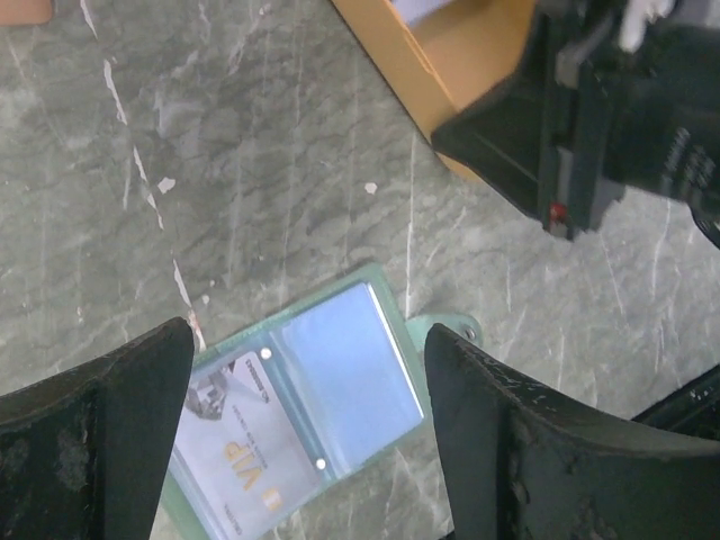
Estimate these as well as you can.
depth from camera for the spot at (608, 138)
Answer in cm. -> around 17.2 centimetres
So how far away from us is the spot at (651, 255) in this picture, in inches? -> around 15.1 inches
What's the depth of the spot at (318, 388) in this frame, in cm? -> around 26.1 centimetres
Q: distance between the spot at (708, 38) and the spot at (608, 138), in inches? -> around 1.5 inches
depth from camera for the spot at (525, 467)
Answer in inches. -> around 3.0 inches
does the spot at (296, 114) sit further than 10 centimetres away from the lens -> yes
